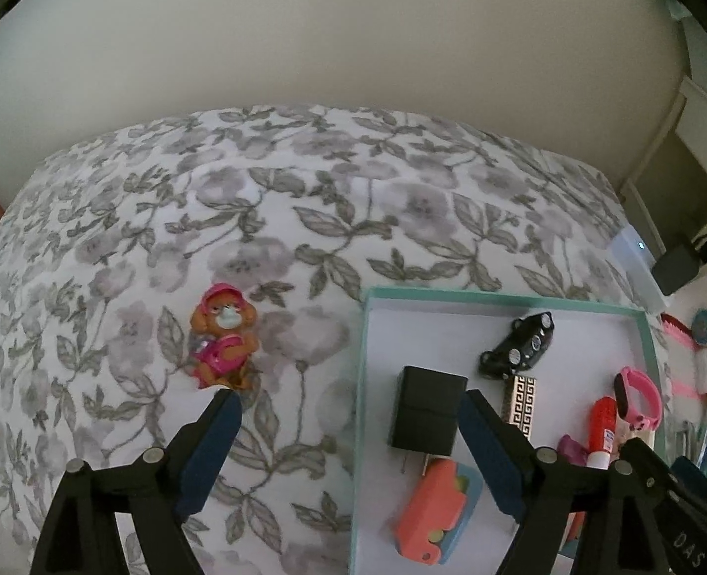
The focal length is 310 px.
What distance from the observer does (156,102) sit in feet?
1.319

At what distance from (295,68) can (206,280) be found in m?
0.356

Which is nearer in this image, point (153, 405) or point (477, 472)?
point (477, 472)

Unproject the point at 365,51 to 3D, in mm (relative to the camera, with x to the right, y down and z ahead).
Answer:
(19, -341, 342)

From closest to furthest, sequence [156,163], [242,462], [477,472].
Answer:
1. [477,472]
2. [242,462]
3. [156,163]

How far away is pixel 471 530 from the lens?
0.480ft

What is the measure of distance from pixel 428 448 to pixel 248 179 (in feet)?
0.943

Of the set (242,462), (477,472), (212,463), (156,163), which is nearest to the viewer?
(212,463)

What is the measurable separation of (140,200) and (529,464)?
419 mm

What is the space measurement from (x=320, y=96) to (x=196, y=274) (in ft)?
1.126

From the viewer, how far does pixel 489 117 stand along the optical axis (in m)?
0.394

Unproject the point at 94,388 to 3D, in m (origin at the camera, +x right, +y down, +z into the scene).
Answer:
(-0.232, 0.084, 0.186)

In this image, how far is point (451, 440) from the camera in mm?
157

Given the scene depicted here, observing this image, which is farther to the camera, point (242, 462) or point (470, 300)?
point (470, 300)

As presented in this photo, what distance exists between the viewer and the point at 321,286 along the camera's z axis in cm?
24.0

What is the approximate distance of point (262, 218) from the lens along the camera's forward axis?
0.901 ft

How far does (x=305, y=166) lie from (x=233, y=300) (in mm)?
182

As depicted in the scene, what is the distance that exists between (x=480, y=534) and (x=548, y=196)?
364mm

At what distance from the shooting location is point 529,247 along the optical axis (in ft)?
0.876

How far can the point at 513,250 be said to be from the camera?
266 mm

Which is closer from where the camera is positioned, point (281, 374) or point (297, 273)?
point (281, 374)

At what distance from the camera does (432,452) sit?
0.155 m

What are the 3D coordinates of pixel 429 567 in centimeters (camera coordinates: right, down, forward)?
(5.3, 18.5, 13.4)
